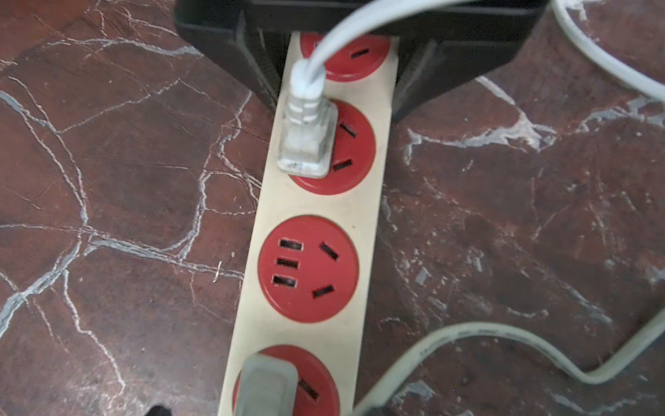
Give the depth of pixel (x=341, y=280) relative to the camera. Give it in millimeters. The depth is 135 millimetres.
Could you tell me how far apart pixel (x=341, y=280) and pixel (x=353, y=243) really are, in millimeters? 13 millimetres
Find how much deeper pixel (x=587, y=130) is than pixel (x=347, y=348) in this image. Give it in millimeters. That's about 59 millimetres.
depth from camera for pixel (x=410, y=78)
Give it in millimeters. Close to 129 millimetres.
